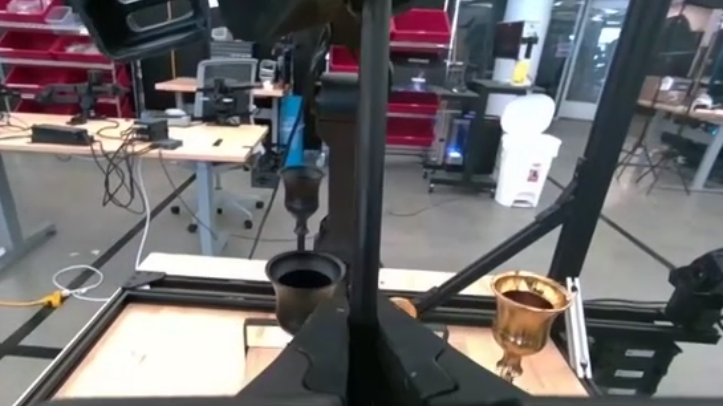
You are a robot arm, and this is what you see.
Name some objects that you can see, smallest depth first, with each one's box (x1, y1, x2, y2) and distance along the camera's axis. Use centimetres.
- gold goblet: [491, 271, 572, 382], 19.1 cm
- white trash bin: [495, 94, 561, 207], 386.8 cm
- red storage bin: [391, 9, 451, 45], 456.5 cm
- red storage bin: [387, 92, 439, 115], 475.2 cm
- red storage bin: [386, 117, 435, 147], 486.5 cm

